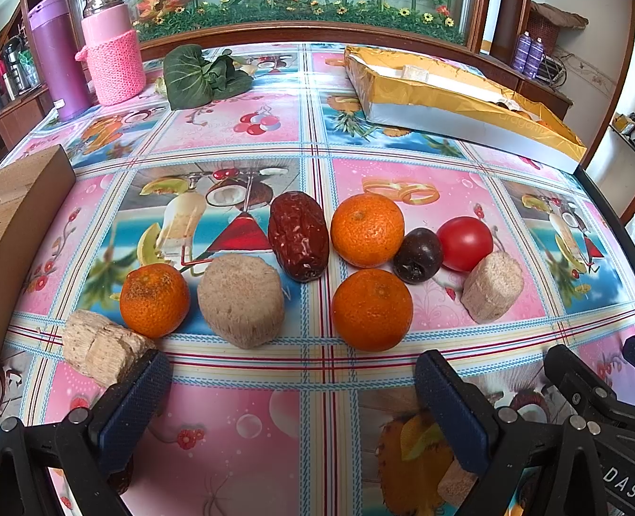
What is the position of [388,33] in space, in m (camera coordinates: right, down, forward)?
(0.304, -0.894, 0.885)

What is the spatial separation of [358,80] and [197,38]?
1039 millimetres

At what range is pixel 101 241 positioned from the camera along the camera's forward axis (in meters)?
0.144

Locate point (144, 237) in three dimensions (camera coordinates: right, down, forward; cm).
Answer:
(-10.0, -1.3, 14.7)

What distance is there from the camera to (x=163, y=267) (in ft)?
0.354

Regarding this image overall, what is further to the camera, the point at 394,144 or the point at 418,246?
the point at 394,144

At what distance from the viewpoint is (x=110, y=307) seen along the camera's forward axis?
0.118 meters

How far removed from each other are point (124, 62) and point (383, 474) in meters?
0.472

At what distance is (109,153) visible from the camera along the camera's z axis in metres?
0.204

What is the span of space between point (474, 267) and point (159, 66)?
1.746 feet

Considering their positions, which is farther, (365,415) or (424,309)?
(424,309)

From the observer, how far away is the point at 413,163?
206mm

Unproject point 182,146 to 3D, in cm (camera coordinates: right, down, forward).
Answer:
(-10.8, -9.3, 20.7)

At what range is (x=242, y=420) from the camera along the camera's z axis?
9.6 centimetres

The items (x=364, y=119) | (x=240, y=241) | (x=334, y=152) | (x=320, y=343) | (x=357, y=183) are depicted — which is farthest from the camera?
(x=364, y=119)

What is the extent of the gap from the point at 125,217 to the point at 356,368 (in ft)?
0.531

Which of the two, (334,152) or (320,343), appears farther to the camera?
(334,152)

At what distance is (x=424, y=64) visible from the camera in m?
0.329

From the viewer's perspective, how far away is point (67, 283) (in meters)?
0.123

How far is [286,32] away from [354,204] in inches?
44.63

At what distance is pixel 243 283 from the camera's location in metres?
0.099

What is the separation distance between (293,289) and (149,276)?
0.211 feet

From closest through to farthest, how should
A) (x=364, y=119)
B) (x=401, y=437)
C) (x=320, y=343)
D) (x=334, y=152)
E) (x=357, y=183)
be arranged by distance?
(x=401, y=437), (x=320, y=343), (x=357, y=183), (x=334, y=152), (x=364, y=119)
